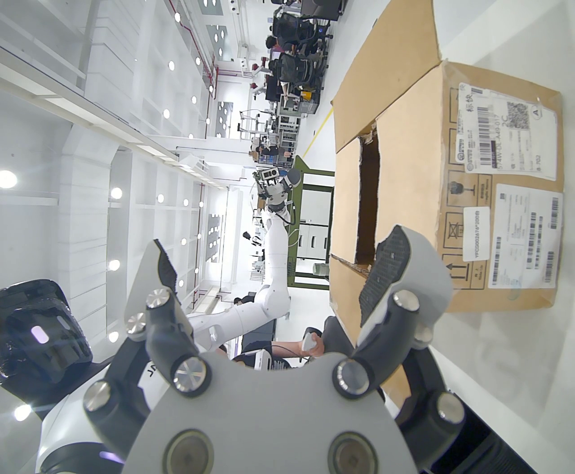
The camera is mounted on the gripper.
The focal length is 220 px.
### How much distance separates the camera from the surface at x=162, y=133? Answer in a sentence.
Seen from the camera, the surface at x=162, y=133 lies at a depth of 476 cm.

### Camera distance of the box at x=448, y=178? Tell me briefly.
The box at x=448, y=178 sits 18 cm from the camera.

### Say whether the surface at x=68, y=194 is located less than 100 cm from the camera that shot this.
No.

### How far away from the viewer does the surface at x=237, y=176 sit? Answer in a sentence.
Judging by eye, the surface at x=237, y=176 is 659 cm from the camera.

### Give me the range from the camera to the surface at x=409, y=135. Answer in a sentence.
Judging by eye, the surface at x=409, y=135 is 23 cm from the camera.

